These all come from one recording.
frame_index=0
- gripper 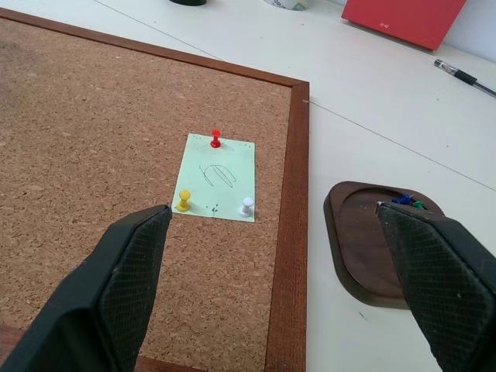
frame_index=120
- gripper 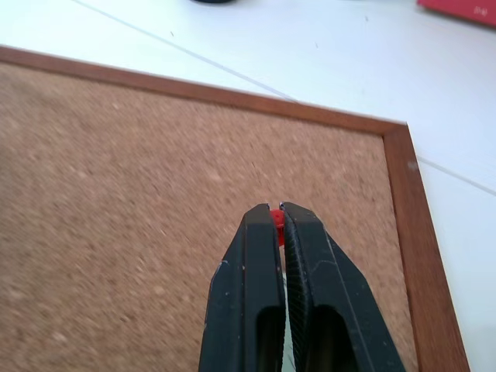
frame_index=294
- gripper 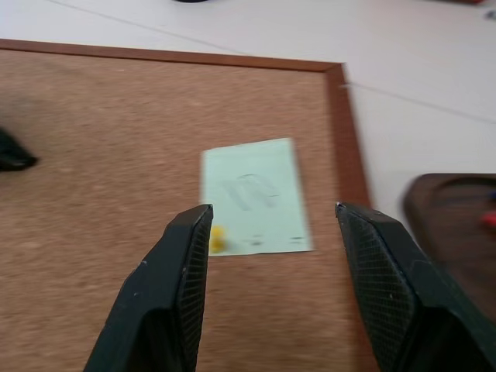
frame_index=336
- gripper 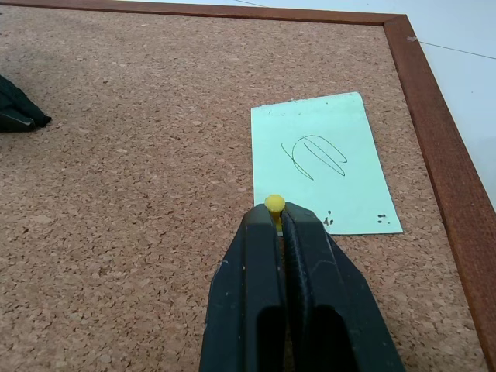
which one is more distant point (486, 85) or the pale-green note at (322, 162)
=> point (486, 85)
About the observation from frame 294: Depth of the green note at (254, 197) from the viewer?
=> 15.7 centimetres
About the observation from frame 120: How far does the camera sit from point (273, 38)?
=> 29.5 centimetres
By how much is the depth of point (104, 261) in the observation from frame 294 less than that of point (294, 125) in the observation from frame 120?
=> 5.9 centimetres
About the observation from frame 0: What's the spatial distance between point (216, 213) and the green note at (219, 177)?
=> 2.9 centimetres
